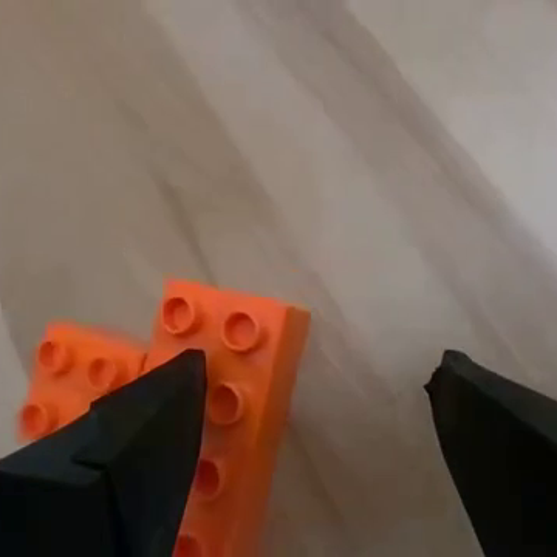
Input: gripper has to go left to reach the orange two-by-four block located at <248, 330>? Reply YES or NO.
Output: YES
